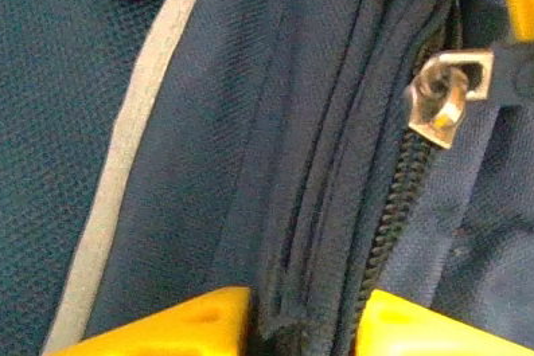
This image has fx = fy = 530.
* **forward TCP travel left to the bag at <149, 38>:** 5 cm
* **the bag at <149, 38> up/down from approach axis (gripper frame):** Up: 4 cm
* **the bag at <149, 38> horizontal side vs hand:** Left
